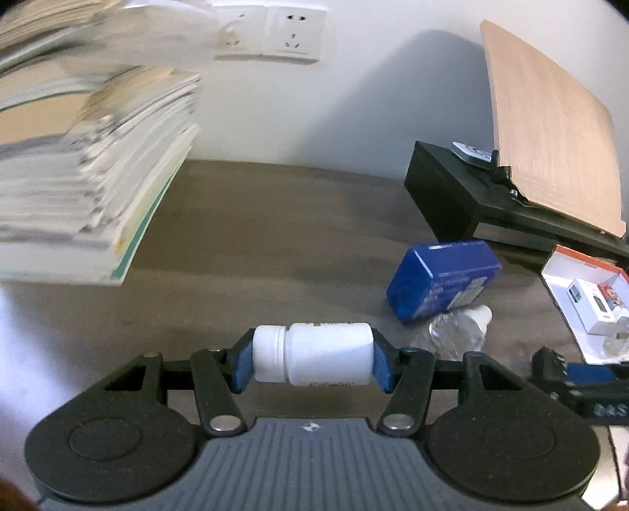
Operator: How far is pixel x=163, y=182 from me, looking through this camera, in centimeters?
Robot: 28.9
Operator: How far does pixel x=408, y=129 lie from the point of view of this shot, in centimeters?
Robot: 40.5
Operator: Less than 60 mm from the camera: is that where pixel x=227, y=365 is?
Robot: Nope.
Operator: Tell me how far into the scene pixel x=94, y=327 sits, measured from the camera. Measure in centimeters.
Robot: 17.2
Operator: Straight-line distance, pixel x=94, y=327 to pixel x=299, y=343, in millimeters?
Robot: 166
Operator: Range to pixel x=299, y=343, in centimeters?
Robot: 12.4
